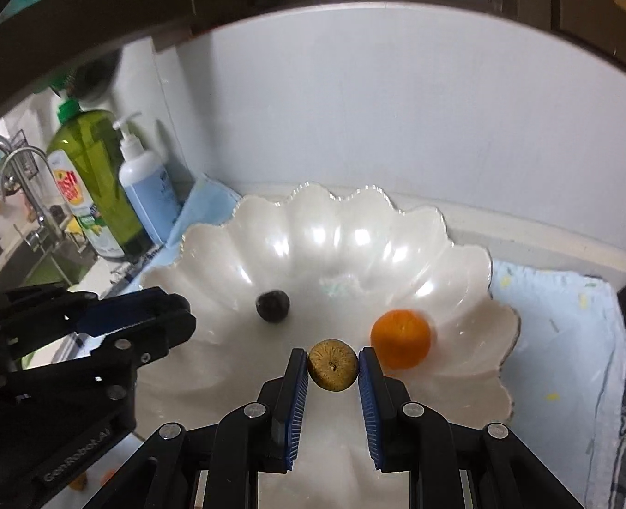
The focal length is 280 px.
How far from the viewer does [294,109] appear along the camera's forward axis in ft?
0.80

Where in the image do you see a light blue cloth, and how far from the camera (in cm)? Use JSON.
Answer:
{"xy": [560, 312], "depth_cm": 19.1}

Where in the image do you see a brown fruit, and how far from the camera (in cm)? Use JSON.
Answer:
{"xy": [332, 364], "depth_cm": 10.8}

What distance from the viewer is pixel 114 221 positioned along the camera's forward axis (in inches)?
12.06

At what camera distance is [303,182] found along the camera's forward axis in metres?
0.30

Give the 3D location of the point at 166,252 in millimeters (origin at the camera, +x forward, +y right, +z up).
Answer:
(334, -189, 5)

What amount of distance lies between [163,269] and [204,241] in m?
0.05

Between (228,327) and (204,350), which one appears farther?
(228,327)

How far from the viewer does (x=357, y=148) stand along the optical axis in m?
0.25

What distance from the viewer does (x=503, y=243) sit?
0.788 feet

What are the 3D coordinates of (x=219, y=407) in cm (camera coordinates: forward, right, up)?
(18.2, -7.2, -11.1)

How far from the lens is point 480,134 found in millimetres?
197

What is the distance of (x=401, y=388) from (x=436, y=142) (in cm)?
21.2

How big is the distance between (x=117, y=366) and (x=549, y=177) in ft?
1.09

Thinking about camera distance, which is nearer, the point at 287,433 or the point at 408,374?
the point at 287,433

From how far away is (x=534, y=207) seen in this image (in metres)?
0.21

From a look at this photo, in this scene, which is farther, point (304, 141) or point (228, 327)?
point (304, 141)

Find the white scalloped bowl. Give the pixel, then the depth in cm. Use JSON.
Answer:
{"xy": [467, 257], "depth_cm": 19.6}

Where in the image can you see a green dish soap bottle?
[93, 178]

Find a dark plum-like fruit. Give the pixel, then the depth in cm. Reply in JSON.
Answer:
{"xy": [272, 306], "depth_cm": 23.0}

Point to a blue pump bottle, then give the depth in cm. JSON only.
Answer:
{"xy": [144, 188], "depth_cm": 29.0}

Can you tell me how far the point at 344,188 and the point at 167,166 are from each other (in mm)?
249

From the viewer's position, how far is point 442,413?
0.471 feet
